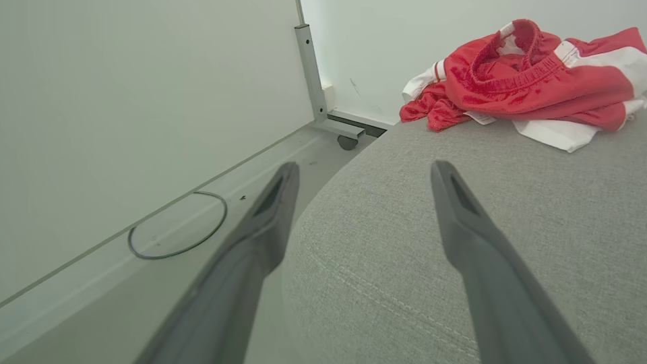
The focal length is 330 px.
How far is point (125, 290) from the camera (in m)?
0.752
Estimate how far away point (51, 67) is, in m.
0.556
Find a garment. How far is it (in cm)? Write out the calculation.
Pixel: (524, 76)
Opposite edges: (418, 75), (645, 92)
Size in the image = √((645 - 418)² + (92 - 75)²) = 228 px
Actual size ≈ 25.8 cm
Distance from the camera = focal length · actual size / size in the image = 330 · 25.8 / 228 = 37.3 cm
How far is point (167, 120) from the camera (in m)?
0.740
